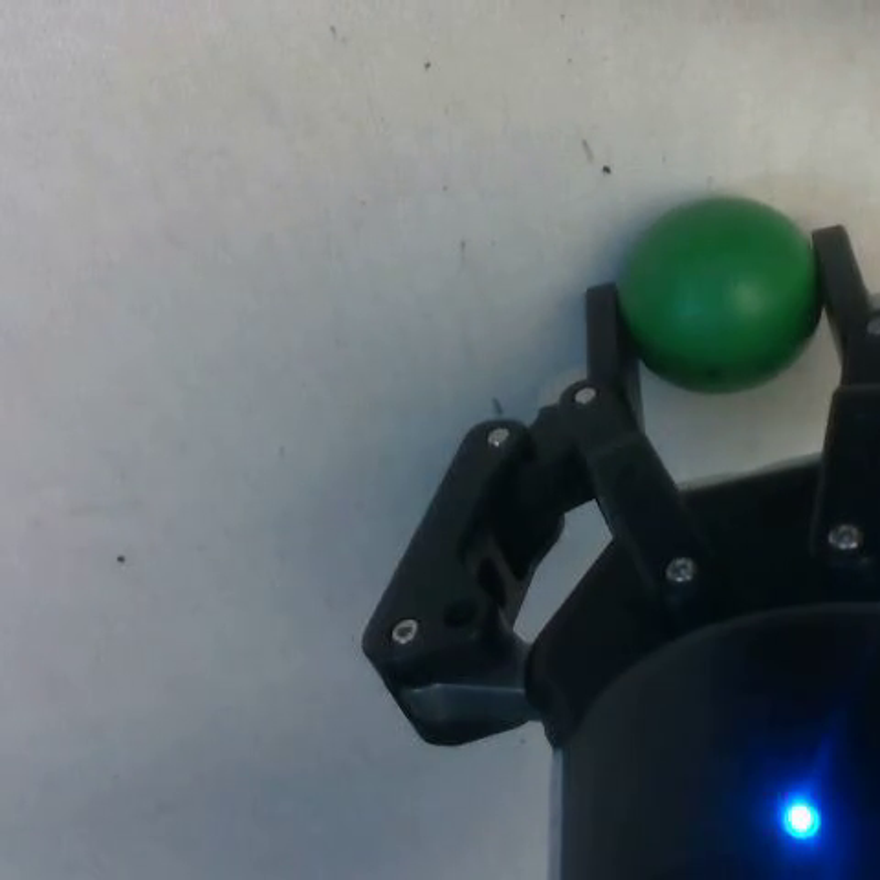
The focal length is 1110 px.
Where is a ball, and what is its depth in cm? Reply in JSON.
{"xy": [715, 292], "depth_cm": 22.4}
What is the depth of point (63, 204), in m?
0.247
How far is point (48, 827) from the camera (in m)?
0.370
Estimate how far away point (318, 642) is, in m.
0.327
